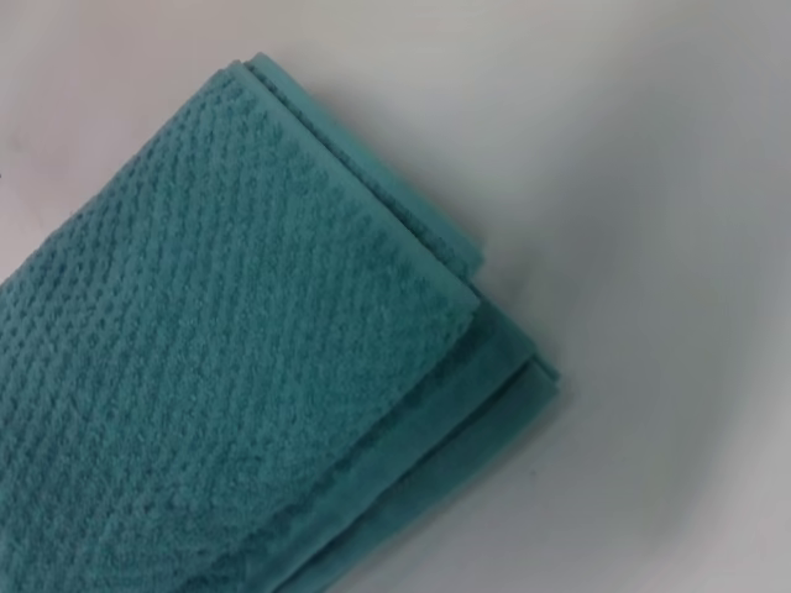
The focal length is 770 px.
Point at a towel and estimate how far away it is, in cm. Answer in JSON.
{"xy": [260, 363], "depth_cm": 25.7}
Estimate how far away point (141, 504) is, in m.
0.258
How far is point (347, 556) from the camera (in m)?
0.254
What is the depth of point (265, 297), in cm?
25.9
